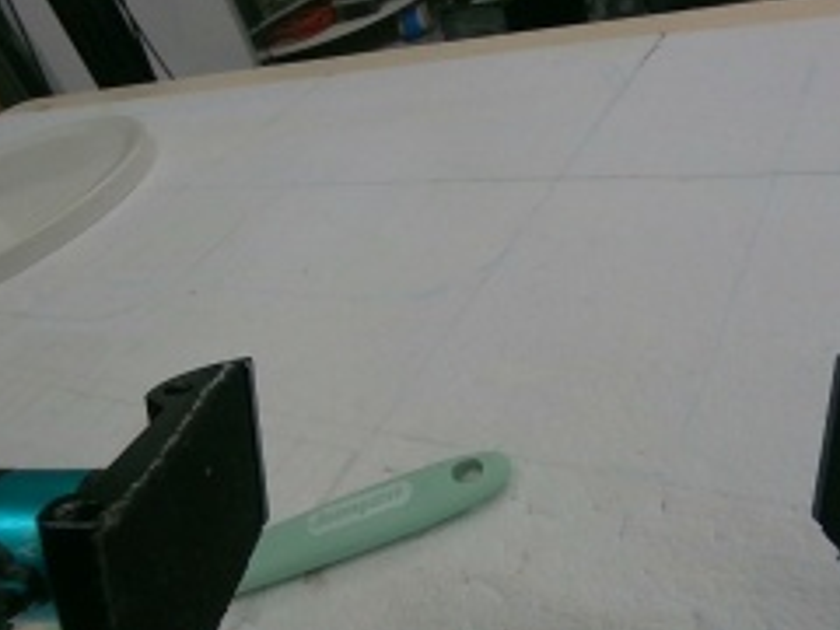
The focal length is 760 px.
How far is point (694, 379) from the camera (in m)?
0.176
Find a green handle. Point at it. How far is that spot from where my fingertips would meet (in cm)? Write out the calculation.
Where the fingertips would meet: at (521, 418), depth: about 11.2 cm
Green handle: at (421, 498), depth: about 16.4 cm
Ahead = object depth - fingertip depth = 16.4 - 11.2 = 5.2 cm
Right of the fingertips: about -1.7 cm
Down from the fingertips: about 2.0 cm
Straight-line distance = sqrt(ahead^2 + right^2 + down^2) = sqrt(5.2^2 + (-1.7)^2 + 2.0^2) = 5.8 cm
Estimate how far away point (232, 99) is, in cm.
47.2
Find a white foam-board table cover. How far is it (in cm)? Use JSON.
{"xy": [547, 253], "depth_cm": 23.3}
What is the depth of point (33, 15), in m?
1.403
